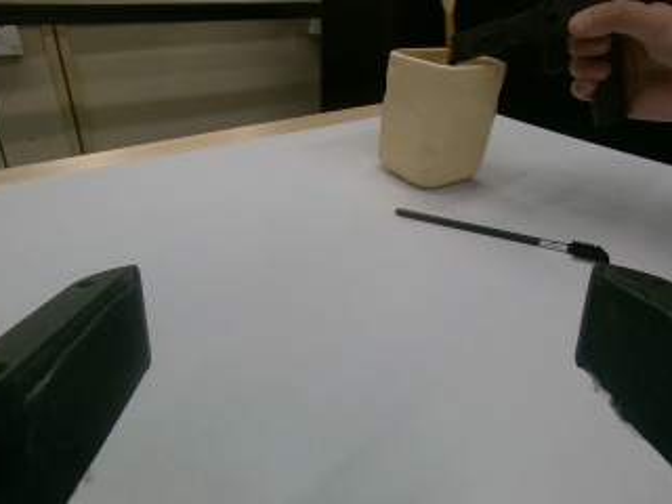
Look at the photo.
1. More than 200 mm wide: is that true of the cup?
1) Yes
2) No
2) No
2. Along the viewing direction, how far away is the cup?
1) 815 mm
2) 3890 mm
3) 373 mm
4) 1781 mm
3) 373 mm
